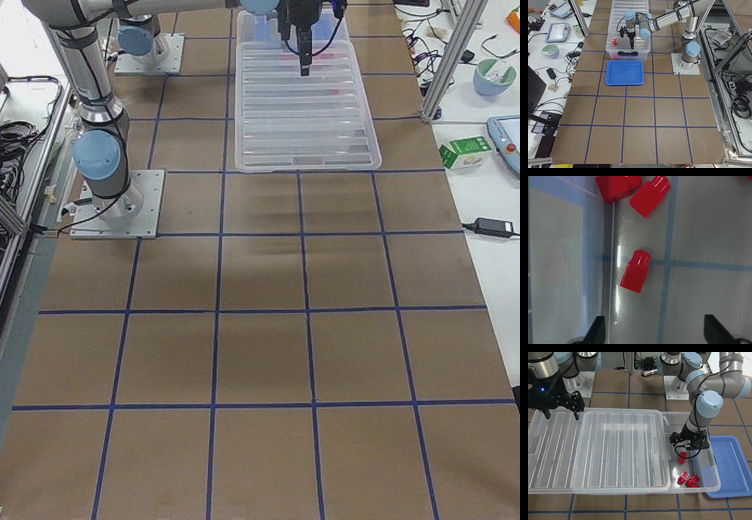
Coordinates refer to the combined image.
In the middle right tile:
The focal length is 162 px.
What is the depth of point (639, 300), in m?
0.269
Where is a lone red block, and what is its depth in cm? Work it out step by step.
Location: (635, 272)
Edge pixels: (629, 289), (644, 251)
Size in the image = sqrt((644 - 629)**2 + (289 - 251)**2) = 41 px
Real size ~ 5.9 cm
Distance = focal length * real size / size in the image = 162 * 5.9 / 41 = 23.3 cm
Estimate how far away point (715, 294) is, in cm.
26.4
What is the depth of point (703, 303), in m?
0.267
